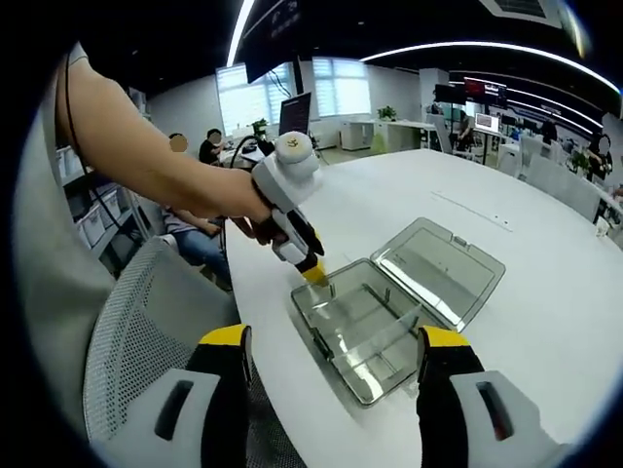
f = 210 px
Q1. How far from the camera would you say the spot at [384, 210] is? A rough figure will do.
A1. approximately 0.5 m

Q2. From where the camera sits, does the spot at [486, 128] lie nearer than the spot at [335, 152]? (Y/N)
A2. Y

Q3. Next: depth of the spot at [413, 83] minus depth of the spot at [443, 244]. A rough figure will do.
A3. approximately 4.2 m

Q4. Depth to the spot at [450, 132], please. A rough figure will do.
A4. approximately 3.1 m

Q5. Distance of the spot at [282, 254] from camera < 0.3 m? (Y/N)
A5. Y

